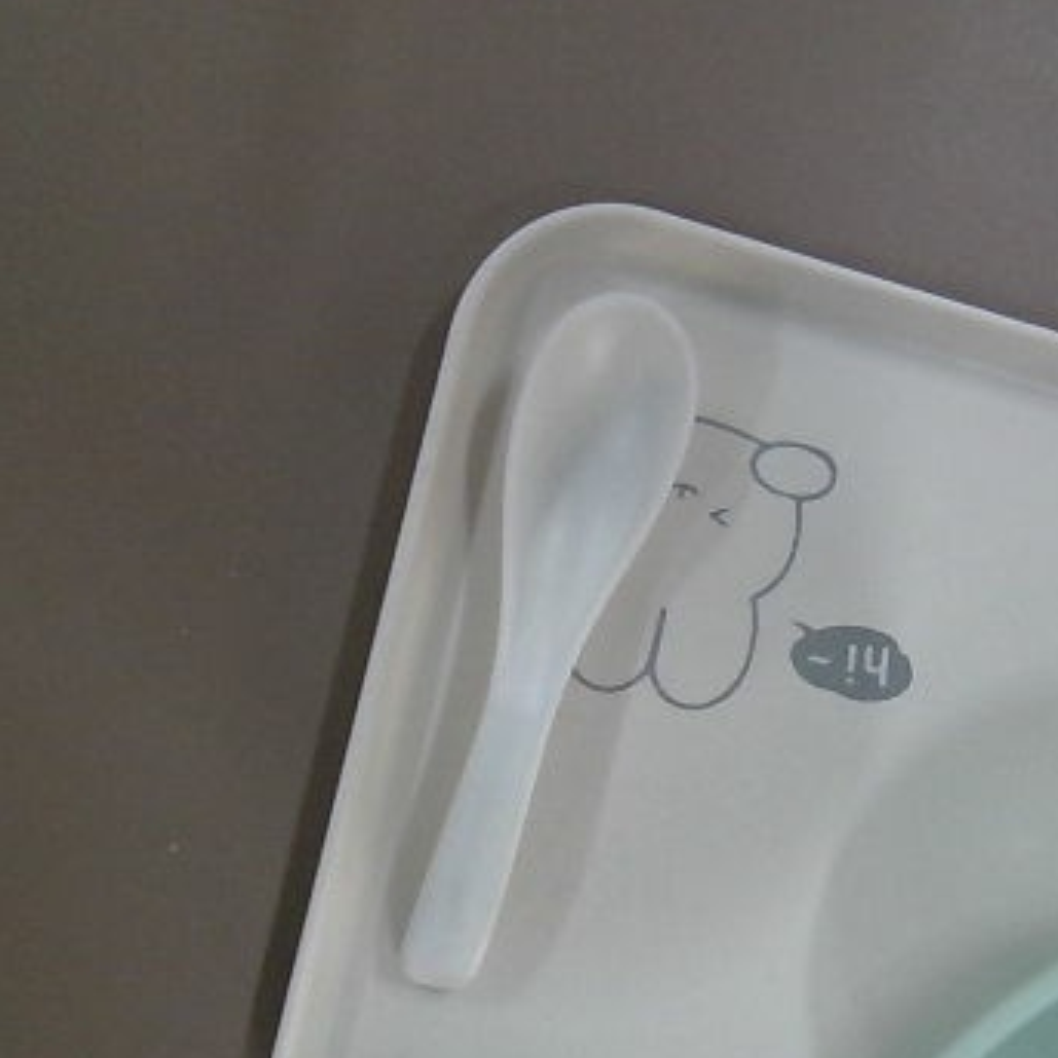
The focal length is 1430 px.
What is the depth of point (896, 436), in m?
0.319
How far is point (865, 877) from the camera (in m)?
0.324
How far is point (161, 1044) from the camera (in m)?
0.302
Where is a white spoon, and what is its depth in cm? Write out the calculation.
Pixel: (606, 408)
Edges: (415, 978), (642, 296)
Size in pixels = √((642 − 415)² + (978 − 296)²) = 719 px
Actual size ≈ 14.7 cm
Depth = focal length × actual size ÷ size in pixels = 1430 × 14.7 ÷ 719 = 29.2 cm
